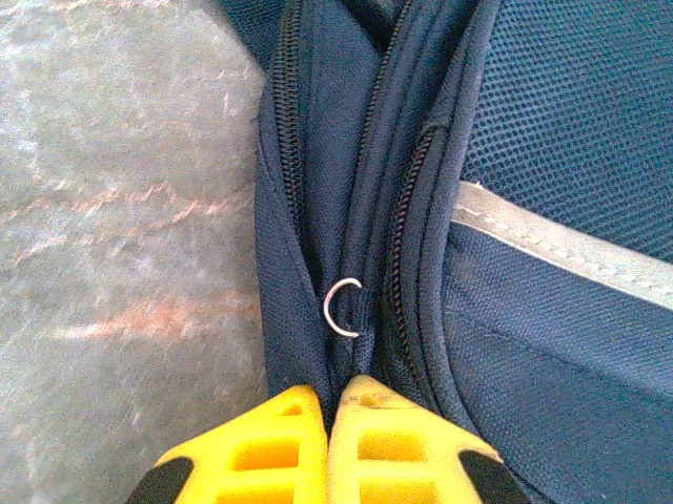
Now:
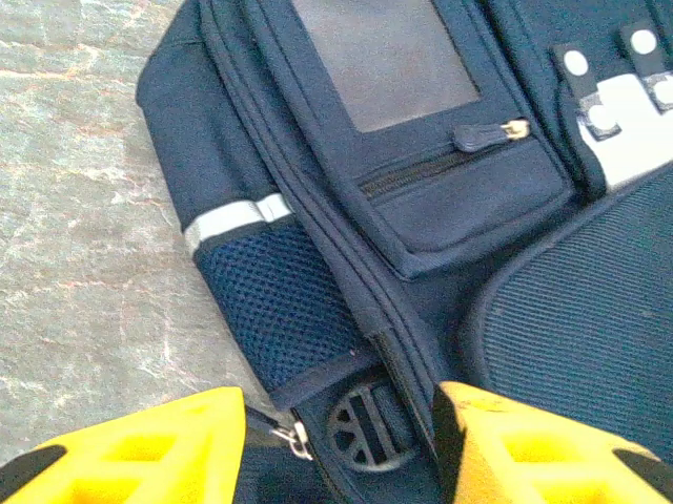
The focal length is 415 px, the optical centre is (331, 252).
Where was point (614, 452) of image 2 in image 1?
on the gripper
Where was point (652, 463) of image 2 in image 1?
on the gripper
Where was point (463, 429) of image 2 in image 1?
on the gripper
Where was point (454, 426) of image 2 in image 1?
on the gripper
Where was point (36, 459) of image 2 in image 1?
on the gripper
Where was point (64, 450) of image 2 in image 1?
on the gripper
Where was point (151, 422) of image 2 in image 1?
on the gripper
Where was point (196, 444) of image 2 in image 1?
on the gripper
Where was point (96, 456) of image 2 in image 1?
on the gripper
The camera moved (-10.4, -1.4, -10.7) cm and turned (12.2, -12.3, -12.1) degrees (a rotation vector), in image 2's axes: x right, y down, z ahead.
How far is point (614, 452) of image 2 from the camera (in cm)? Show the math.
Match in image 1: it moves with the camera, so can't triangulate
Depth by eye ≈ 6.1 cm
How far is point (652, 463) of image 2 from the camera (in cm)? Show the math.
Match in image 1: it moves with the camera, so can't triangulate
Depth by eye ≈ 5.9 cm
